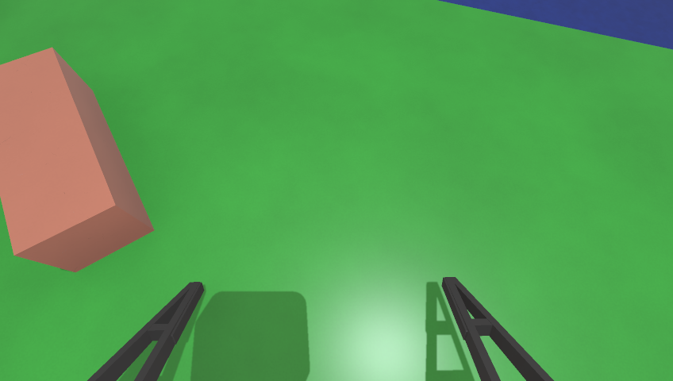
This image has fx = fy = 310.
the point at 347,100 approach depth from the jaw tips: 9.5 cm
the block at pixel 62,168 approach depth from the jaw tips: 1.9 cm
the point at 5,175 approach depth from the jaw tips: 1.6 cm
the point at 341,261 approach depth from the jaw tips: 1.6 cm
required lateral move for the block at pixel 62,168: Left
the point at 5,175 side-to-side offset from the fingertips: Left: 12.8 cm
